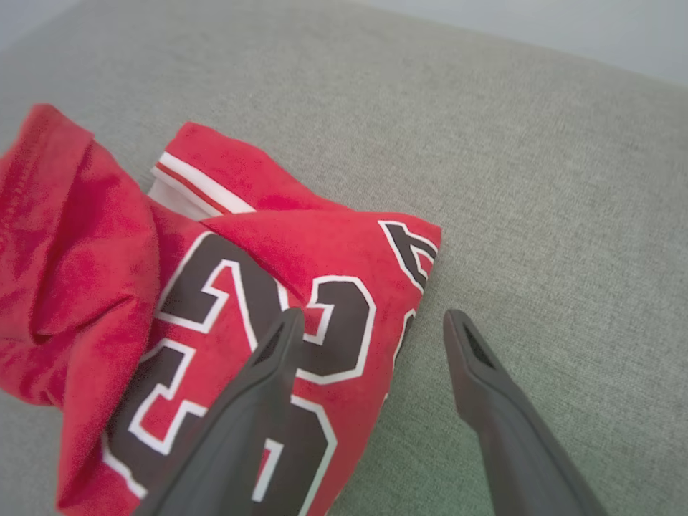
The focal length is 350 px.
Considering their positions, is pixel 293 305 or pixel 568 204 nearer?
pixel 293 305

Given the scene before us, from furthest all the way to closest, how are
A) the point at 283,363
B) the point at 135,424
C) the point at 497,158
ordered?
the point at 497,158
the point at 135,424
the point at 283,363

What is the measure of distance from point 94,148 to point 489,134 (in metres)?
0.203

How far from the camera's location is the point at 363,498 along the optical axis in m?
0.140

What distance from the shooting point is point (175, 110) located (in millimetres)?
265

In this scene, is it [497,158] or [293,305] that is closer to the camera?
[293,305]

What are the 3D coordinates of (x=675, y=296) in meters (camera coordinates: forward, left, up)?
(0.149, -0.153, -0.018)

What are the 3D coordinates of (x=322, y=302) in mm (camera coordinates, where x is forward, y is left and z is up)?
(124, 8, -16)

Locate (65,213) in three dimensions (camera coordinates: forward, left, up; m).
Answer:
(0.130, 0.100, 0.016)

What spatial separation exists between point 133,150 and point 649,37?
18.22 inches

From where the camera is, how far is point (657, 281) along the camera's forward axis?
15.4 cm

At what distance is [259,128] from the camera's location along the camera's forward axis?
0.785ft

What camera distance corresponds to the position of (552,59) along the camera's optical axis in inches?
9.63

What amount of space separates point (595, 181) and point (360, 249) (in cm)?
14.6

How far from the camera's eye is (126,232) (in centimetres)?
13.4

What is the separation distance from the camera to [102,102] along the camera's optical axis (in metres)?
0.290

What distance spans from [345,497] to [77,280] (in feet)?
0.422

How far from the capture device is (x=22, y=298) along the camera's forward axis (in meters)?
0.119

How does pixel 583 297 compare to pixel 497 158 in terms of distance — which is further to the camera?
pixel 497 158

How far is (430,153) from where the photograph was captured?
0.681 ft

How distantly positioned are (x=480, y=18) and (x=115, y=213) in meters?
0.444

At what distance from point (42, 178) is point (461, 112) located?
0.217m

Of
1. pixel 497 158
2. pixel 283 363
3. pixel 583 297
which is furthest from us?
pixel 497 158
